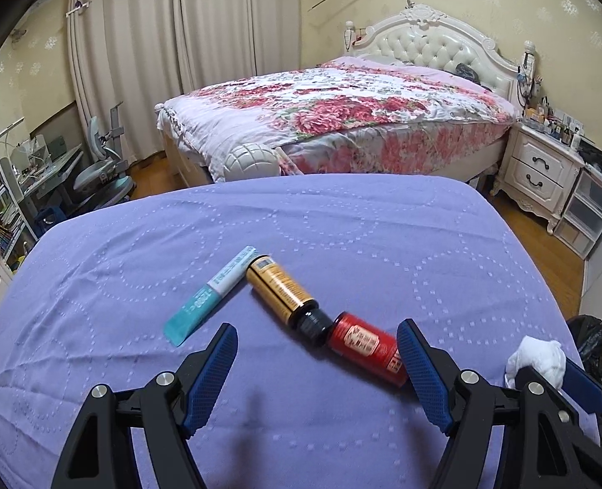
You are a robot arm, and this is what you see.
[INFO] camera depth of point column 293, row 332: 15cm
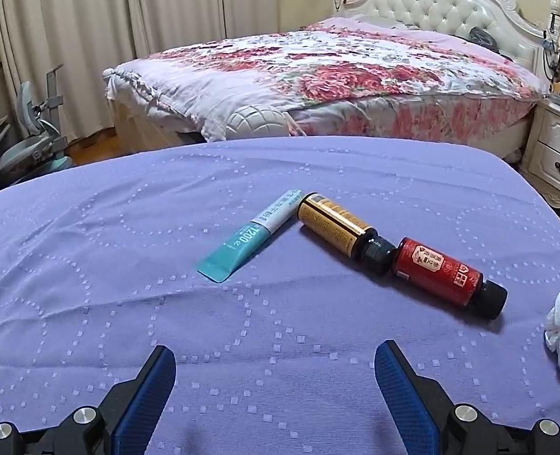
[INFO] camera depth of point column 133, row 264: 20cm
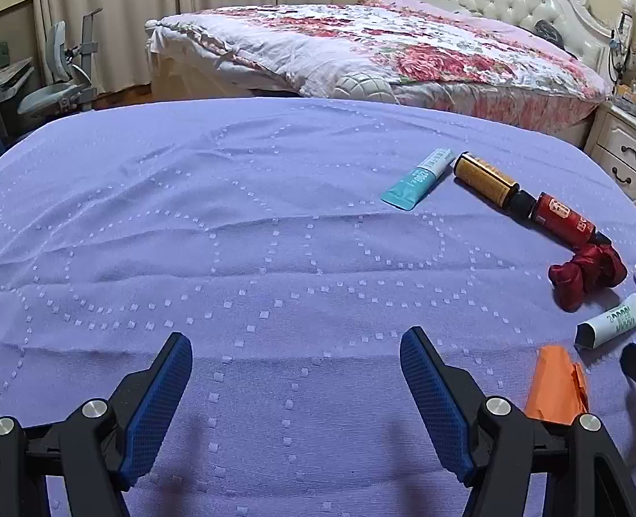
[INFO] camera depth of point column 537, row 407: 12cm
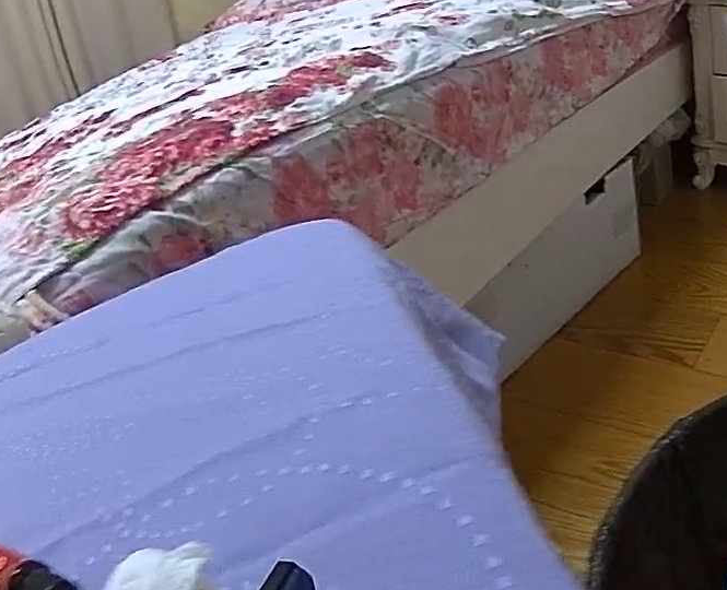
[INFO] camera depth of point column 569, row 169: 117cm
